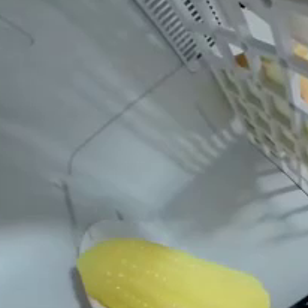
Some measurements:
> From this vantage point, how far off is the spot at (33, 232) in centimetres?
11.2 centimetres
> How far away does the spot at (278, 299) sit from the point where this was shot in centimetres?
17.9 centimetres
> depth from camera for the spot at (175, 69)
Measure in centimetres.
20.8 centimetres
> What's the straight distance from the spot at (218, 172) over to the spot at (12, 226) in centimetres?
23.8 centimetres
